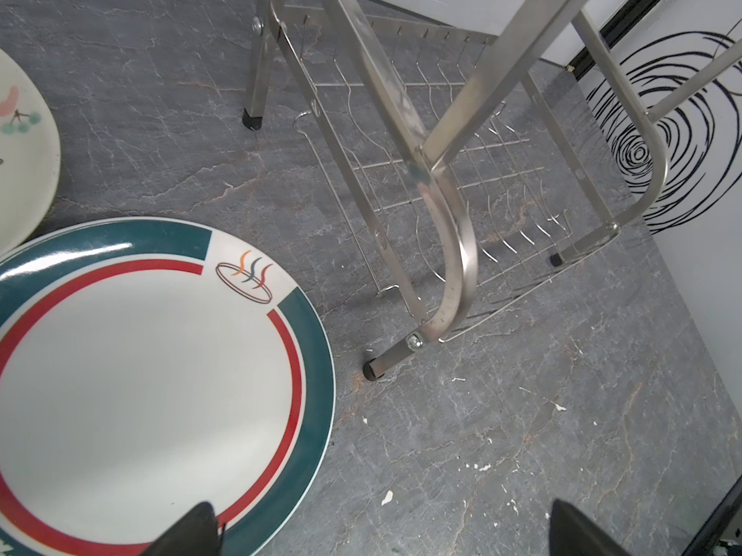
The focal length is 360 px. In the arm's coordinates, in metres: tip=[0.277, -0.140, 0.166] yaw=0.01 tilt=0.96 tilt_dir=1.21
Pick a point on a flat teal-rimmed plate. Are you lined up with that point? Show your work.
Flat teal-rimmed plate: pixel (128, 388)
Spot straight below the gripper: (271, 498)
Error right in the picture ≈ -0.085 m
Error up in the picture ≈ 0.057 m
Picture right, in the arm's axes = (cos(yaw), sin(yaw)) = (cos(0.01), sin(0.01)) = (1.000, 0.010)
Picture up, in the arm's axes = (-sin(yaw), cos(yaw)) = (-0.010, 1.000)
Move = error right × picture right + error up × picture up = -0.085 × (1.000, 0.010) + 0.057 × (-0.010, 1.000) = (-0.086, 0.056) m
Target = tip + move = (0.277, -0.140) + (-0.086, 0.056) = (0.191, -0.084) m
Distance to move = √((-0.086)² + 0.056²) = 0.103 m
Lined up (within 0.02 m)? 0.103 ≥ 0.02, so no
